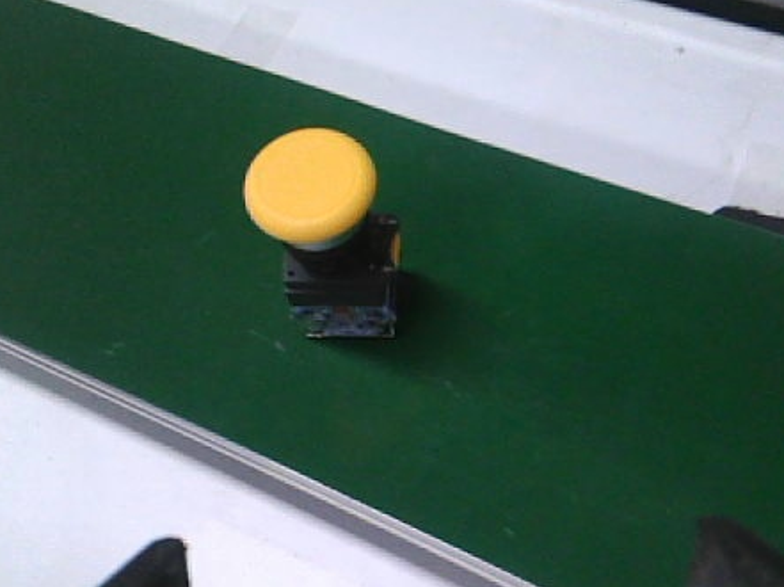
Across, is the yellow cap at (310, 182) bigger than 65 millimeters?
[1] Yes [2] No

[2]

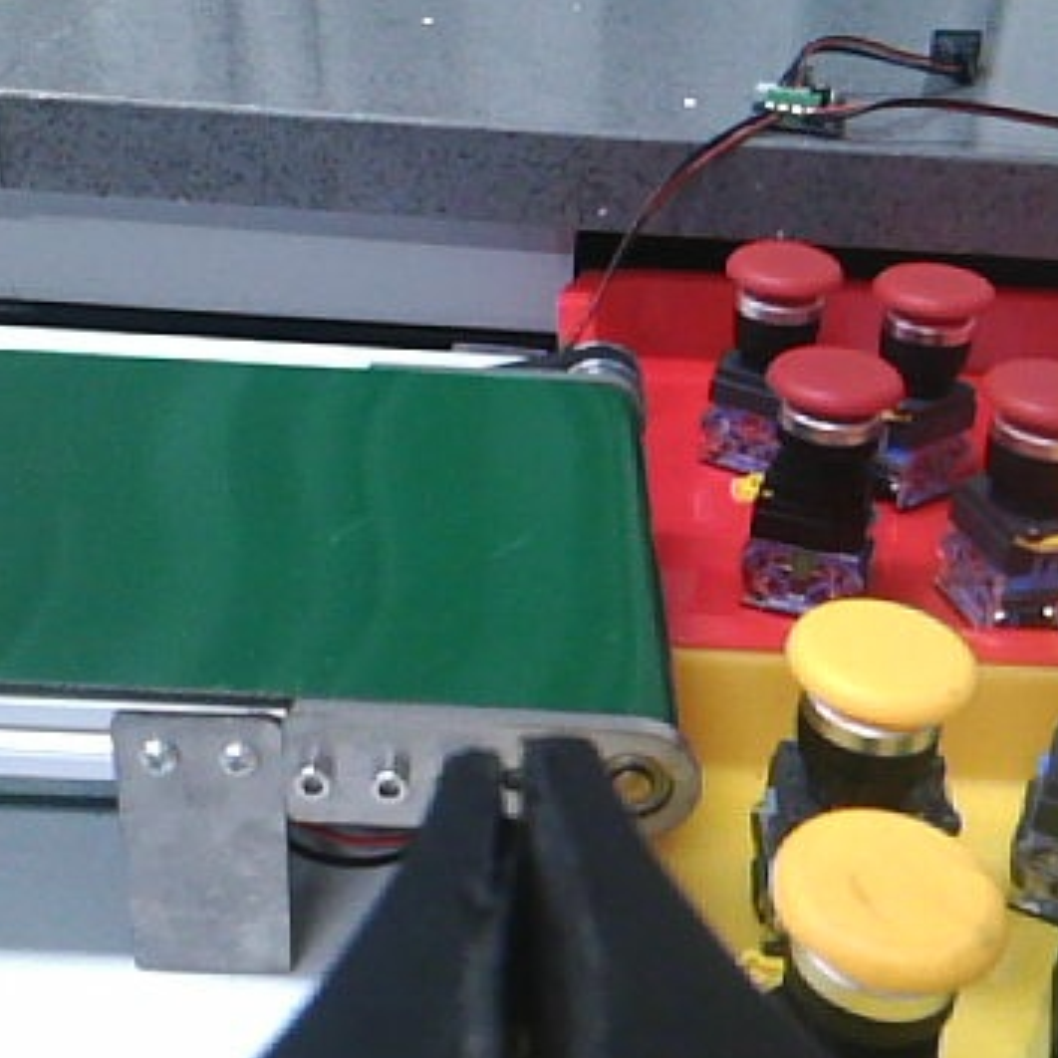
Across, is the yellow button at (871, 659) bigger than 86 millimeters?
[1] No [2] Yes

[1]

